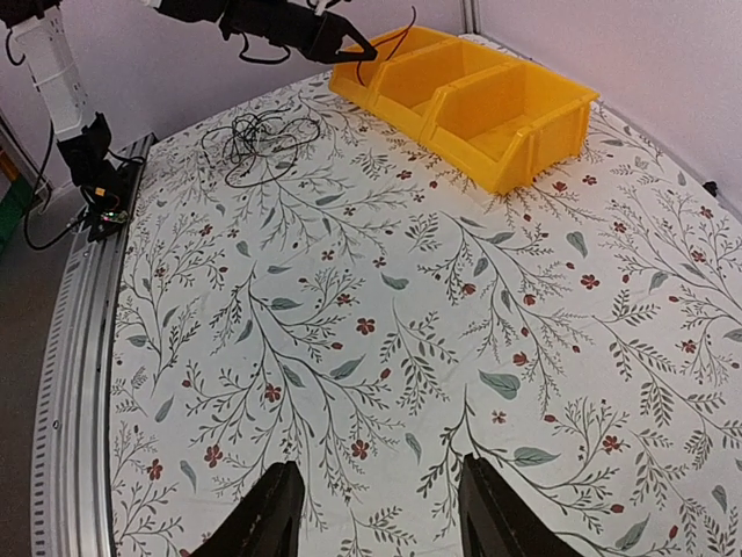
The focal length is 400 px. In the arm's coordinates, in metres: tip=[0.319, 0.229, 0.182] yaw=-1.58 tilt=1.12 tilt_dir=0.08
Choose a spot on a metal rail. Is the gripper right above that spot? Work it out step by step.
Metal rail: pixel (71, 492)
Where the gripper would land: (423, 516)
Gap right in the picture ≈ -0.337 m
Gap up in the picture ≈ -0.012 m (measured in the arm's xy plane; from this camera angle, the point appears above the landing spot)
Picture right, in the arm's axes = (cos(yaw), sin(yaw)) = (cos(-1.58), sin(-1.58)) = (-0.009, -1.000)
Picture up, in the arm's axes = (-sin(yaw), cos(yaw)) = (1.000, -0.009)
Move = gap right * picture right + gap up * picture up = -0.337 * (-0.009, -1.000) + (-0.012) * (1.000, -0.009) = (-0.009, 0.337) m
Target = tip + move = (0.319, 0.229) + (-0.009, 0.337) = (0.310, 0.566) m
Distance to move = sqrt((-0.009)^2 + 0.337^2) = 0.337 m
Lined up (within 0.02 m)? 0.337 >= 0.02, so no
